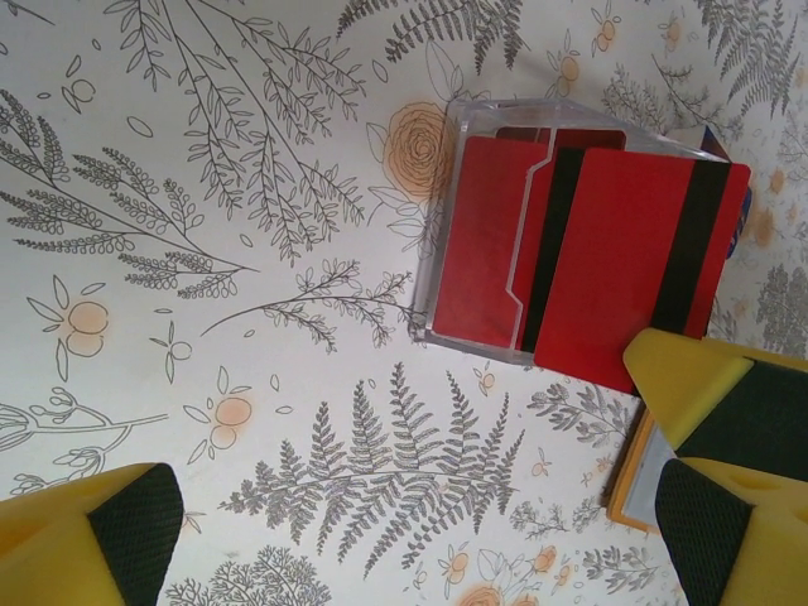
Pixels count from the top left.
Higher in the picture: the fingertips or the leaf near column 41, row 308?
the leaf near column 41, row 308
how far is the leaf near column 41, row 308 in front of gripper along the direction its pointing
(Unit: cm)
about 6.0 centimeters
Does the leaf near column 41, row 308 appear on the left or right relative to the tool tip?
left
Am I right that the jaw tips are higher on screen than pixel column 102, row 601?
yes
